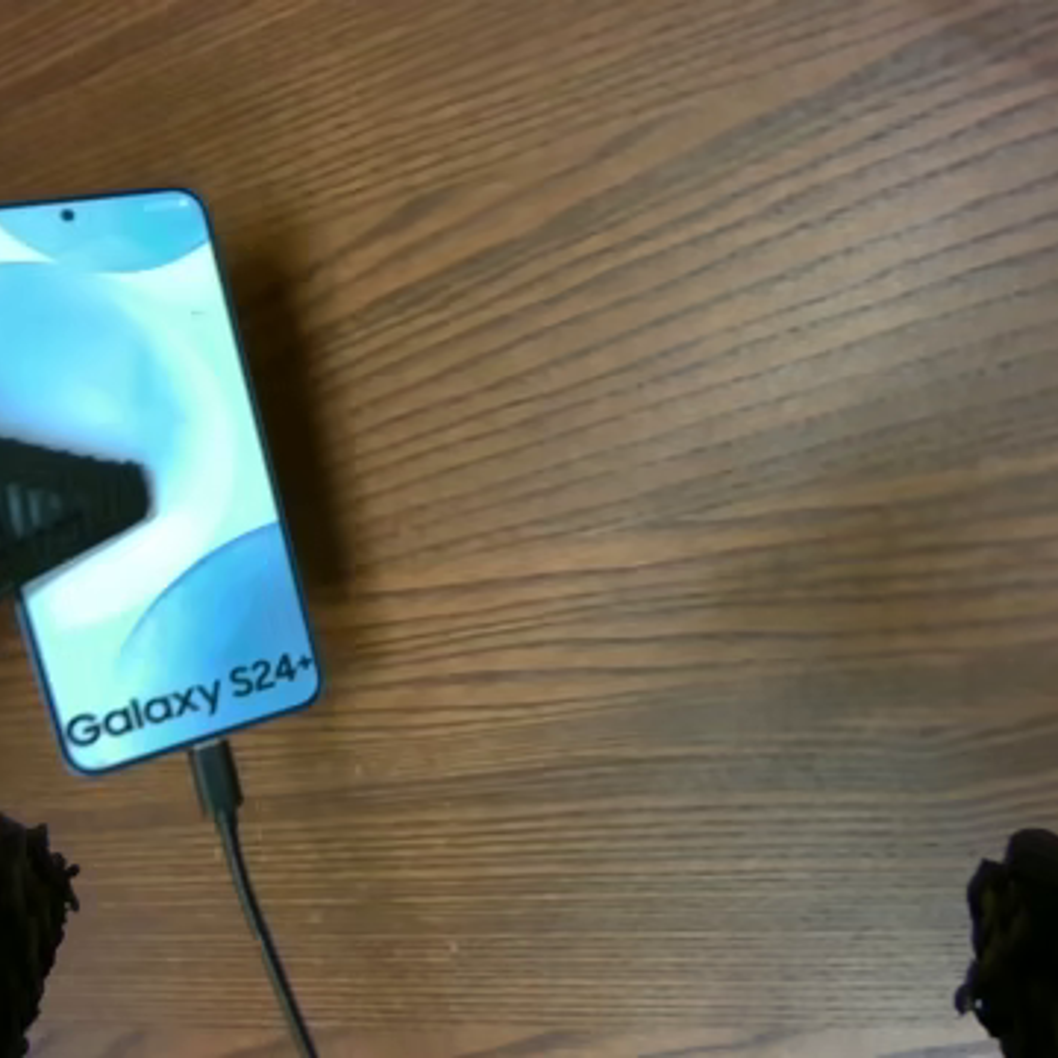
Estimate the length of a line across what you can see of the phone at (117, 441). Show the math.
Actual size ≈ 15.3 cm
Opposite edges: (51, 201), (200, 740)
Apparent size = √((200 - 51)² + (740 - 201)²) = 559 px
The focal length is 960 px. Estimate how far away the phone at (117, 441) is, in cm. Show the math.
Distance = focal length × actual size / apparent size = 960 × 15.3 / 559 = 26.3 cm
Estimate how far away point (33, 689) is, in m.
0.385
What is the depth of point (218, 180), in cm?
33.8
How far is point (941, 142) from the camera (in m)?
0.263
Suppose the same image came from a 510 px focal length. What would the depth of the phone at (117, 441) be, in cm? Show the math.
Distance = focal length × actual size / apparent size = 510 × 15.3 / 559 = 14.0 cm
